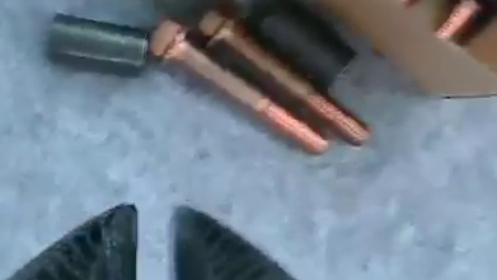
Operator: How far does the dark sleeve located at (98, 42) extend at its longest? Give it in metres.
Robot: Approx. 0.038 metres
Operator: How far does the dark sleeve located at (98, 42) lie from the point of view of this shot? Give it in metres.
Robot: Approx. 0.210 metres
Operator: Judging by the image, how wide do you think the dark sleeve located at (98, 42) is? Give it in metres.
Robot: Approx. 0.015 metres
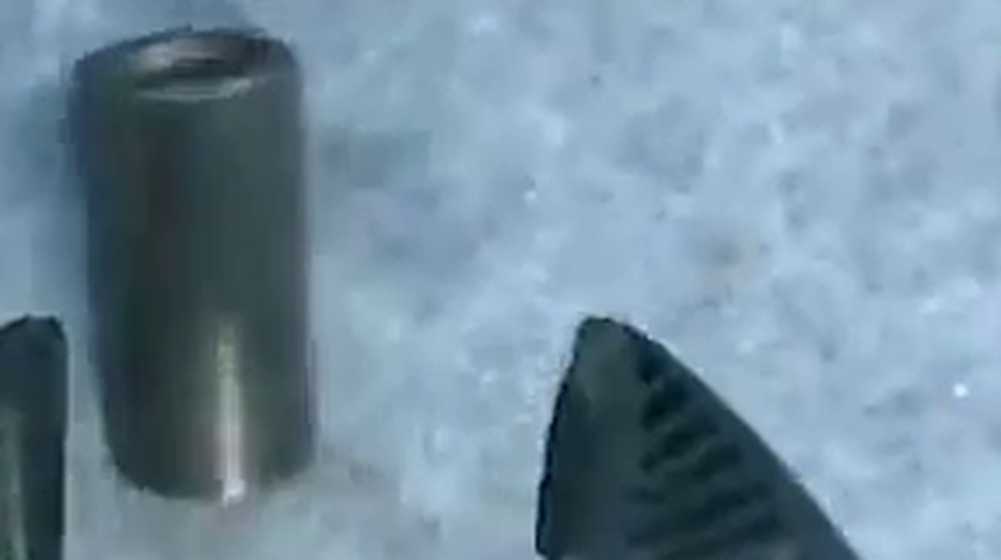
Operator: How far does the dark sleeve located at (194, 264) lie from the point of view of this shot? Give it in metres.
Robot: Approx. 0.126 metres
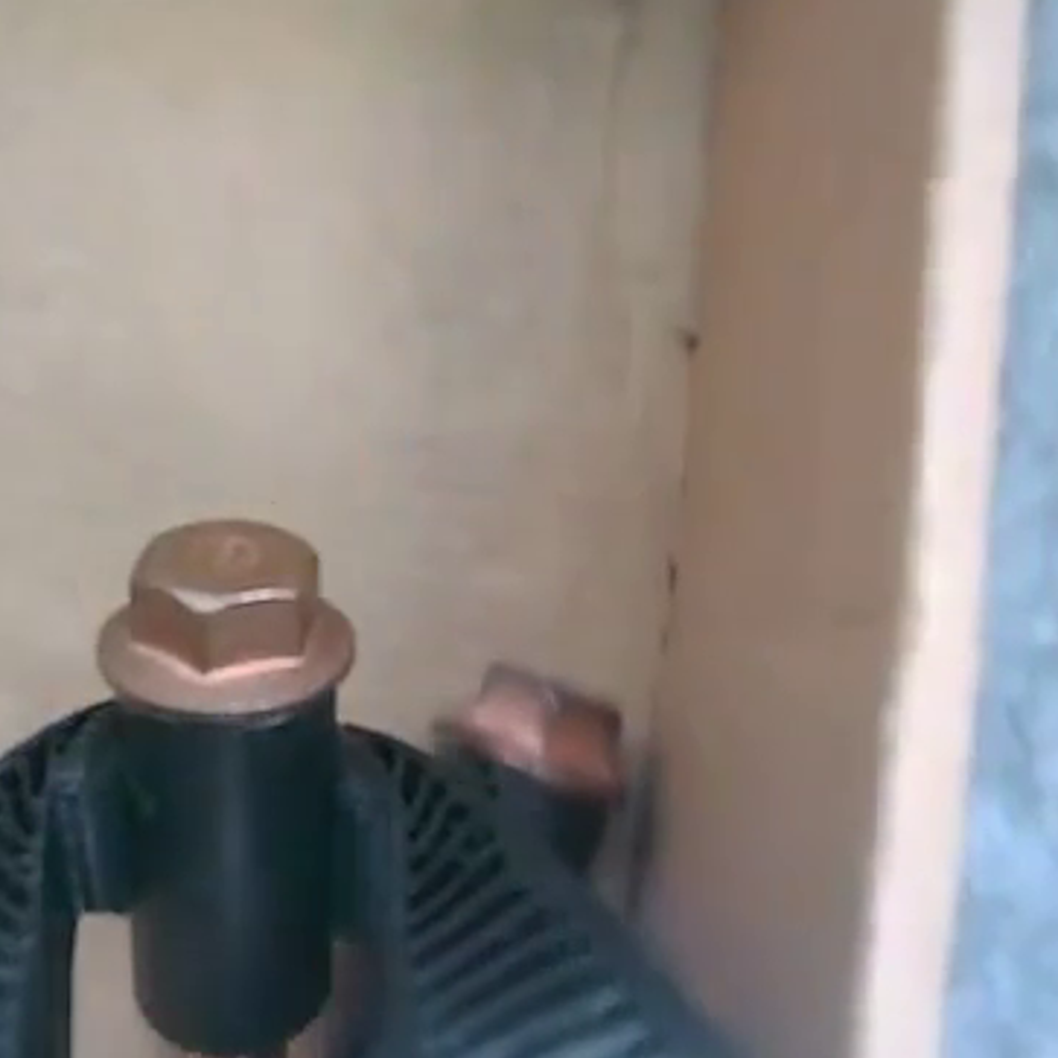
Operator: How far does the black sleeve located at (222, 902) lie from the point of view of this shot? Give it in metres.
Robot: Approx. 0.113 metres
